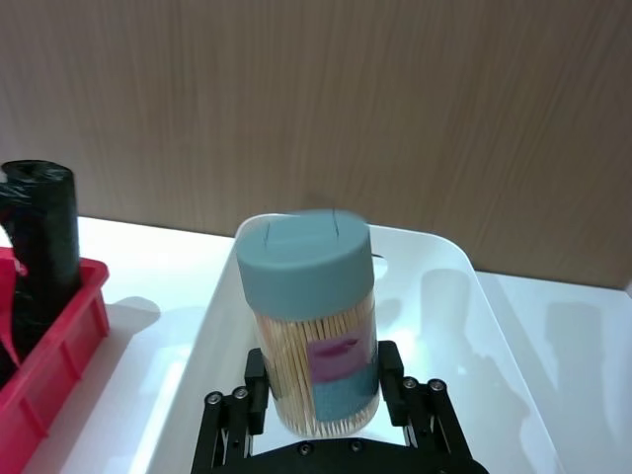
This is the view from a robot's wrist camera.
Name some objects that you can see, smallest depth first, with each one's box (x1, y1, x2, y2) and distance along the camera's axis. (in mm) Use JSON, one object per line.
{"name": "red plastic basket", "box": [0, 248, 110, 474], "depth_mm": 254}
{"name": "black plastic bag roll", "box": [0, 161, 81, 359], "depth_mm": 260}
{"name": "white plastic tray", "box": [149, 226, 564, 474], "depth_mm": 359}

